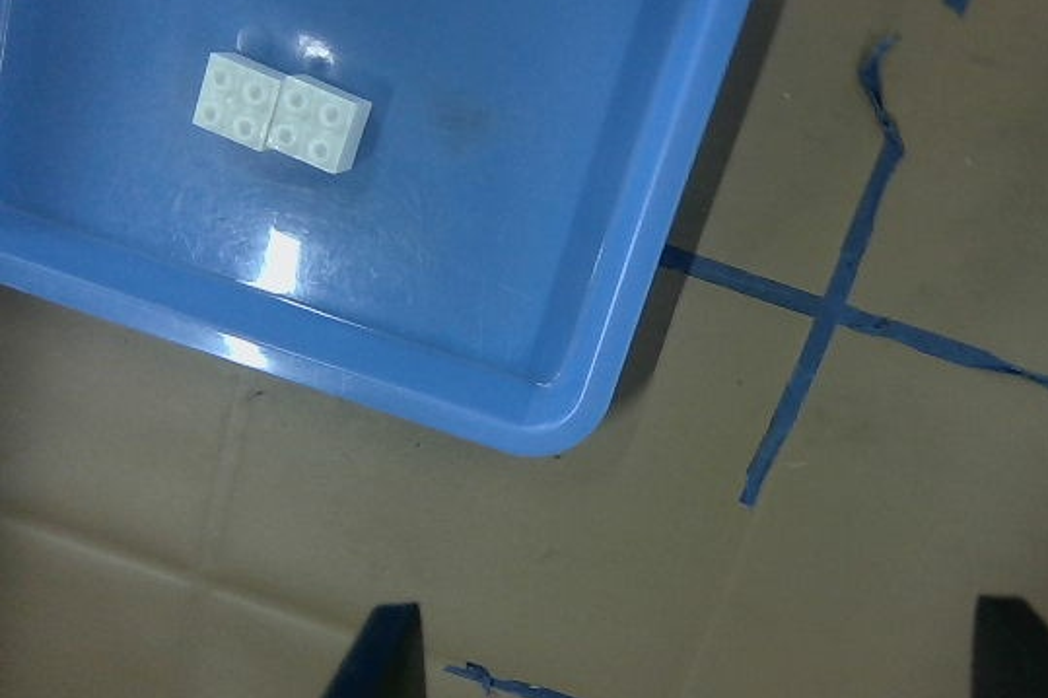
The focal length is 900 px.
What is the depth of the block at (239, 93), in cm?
38.2
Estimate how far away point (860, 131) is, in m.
0.380
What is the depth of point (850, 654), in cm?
44.0
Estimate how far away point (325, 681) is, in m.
0.469
